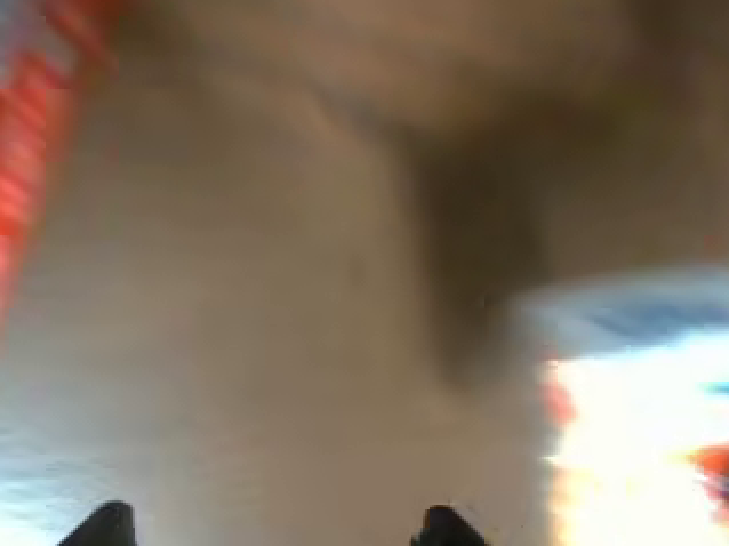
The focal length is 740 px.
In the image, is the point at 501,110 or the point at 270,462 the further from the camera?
the point at 501,110

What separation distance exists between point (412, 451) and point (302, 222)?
78 millimetres

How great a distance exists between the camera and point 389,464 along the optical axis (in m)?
0.217

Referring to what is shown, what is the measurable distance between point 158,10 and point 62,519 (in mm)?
119

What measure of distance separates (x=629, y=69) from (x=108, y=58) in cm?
16.5

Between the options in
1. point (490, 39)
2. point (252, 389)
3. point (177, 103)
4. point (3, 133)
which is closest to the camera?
point (3, 133)

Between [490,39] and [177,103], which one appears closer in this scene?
[177,103]

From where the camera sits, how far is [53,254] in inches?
6.11

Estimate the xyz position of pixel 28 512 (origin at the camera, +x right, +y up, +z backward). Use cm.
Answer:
(-7.7, -5.5, -16.1)

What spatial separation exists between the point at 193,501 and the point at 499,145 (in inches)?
5.12

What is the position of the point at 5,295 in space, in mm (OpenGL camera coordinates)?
(-77, -5, -150)

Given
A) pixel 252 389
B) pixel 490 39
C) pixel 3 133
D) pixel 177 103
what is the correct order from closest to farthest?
pixel 3 133 < pixel 177 103 < pixel 252 389 < pixel 490 39

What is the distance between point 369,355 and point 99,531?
5.10 inches

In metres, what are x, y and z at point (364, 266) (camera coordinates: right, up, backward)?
(-0.001, 0.002, -0.201)

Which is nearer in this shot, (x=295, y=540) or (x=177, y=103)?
(x=177, y=103)

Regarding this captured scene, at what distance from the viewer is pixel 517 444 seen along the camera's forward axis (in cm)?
24.5

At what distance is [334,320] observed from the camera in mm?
198

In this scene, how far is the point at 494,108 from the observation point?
0.712ft

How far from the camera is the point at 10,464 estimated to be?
0.157m

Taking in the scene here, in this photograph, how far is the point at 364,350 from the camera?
0.674 ft

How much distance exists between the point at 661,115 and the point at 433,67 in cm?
9.5

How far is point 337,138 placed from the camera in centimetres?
19.0

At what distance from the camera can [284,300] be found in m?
0.189
